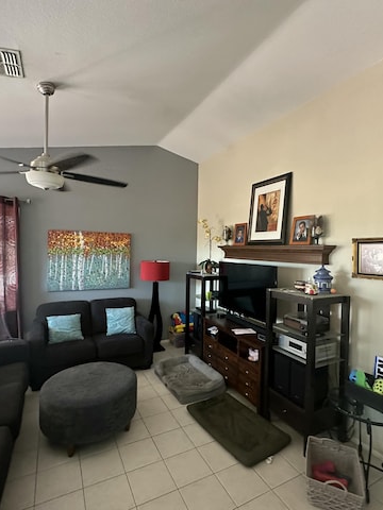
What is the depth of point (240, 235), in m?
3.633
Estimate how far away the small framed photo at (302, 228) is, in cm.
269.3
